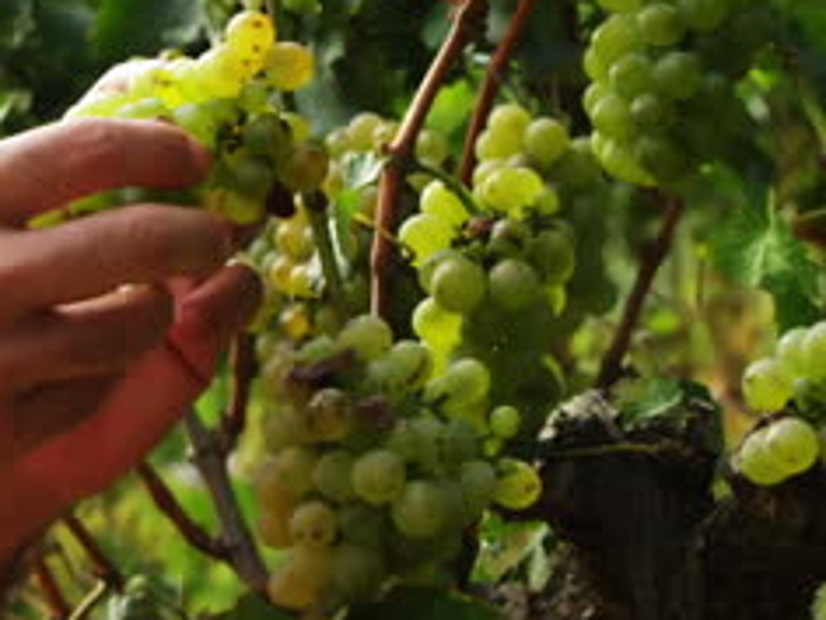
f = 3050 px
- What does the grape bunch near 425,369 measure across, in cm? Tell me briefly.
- It's about 10.6 centimetres across.
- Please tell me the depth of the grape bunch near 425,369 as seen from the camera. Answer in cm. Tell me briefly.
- Roughly 100.9 centimetres.
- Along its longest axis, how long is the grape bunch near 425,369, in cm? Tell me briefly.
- Looks like 18.1 centimetres.
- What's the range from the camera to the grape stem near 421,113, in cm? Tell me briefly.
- Looks like 105.7 centimetres.
